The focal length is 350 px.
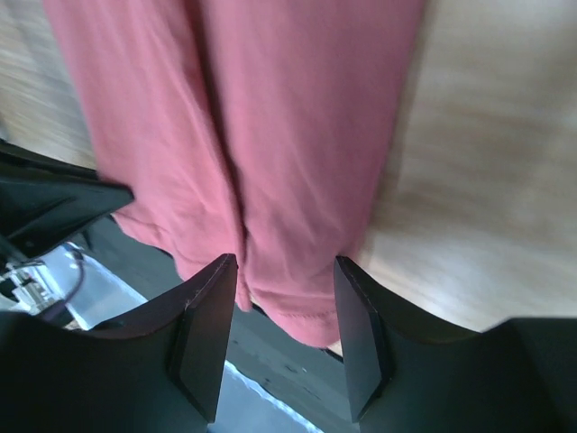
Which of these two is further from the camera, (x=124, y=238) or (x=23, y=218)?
(x=124, y=238)

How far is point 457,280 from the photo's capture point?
0.438 ft

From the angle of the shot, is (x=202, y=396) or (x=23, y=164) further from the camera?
(x=23, y=164)

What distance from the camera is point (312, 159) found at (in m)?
0.13

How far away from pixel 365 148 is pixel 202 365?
0.09 metres

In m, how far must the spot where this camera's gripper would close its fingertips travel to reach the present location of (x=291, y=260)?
0.02

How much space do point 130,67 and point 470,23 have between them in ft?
0.53

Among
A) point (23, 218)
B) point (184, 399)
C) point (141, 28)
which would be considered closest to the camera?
point (184, 399)

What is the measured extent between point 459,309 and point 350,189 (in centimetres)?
6.6

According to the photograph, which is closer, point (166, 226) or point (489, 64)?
point (489, 64)

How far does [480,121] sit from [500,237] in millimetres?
40

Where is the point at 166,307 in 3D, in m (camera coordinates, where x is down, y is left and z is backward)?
(0.022, 0.030, -0.085)

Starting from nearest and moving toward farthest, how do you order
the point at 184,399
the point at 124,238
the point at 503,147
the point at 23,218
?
the point at 184,399
the point at 503,147
the point at 23,218
the point at 124,238

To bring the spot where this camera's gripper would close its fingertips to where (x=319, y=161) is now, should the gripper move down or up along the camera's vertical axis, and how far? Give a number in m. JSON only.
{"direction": "up", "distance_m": 0.038}

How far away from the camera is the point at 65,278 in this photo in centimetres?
66.0

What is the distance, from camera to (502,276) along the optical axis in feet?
0.40

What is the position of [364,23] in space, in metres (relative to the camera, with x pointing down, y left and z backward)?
(-0.057, -0.022, -0.103)

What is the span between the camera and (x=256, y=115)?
0.14 meters

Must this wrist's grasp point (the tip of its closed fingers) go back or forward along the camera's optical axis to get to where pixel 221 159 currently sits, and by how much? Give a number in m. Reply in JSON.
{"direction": "forward", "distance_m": 0.019}

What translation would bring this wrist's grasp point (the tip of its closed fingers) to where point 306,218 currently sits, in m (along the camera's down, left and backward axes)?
(-0.017, -0.010, -0.001)

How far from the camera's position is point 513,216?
0.356 ft

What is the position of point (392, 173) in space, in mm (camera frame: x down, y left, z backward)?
(-15, -37, -127)

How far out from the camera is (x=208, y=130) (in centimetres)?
16.1

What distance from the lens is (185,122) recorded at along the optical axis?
6.75 inches

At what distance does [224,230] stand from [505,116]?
0.15m

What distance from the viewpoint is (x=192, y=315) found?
0.08 meters

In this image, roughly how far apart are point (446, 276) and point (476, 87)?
72 mm
